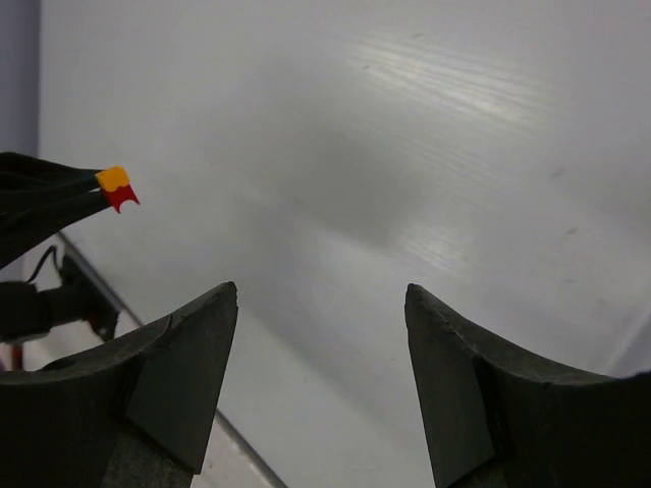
Of the pair point (570,283) and point (302,339), the one farther out is point (302,339).
Measured from the camera, point (161,403) is 0.087 m away.
Looking through the camera, point (142,378) is about 0.078 m away.
The camera is separated from point (348,466) by 0.371 m.
Seen from the camera, point (230,321) lies at a depth of 0.142 m.
In camera coordinates, point (252,448) has a depth of 0.465 m.
A string stretched from point (348,466) to point (570,283) would measure 0.259 m.
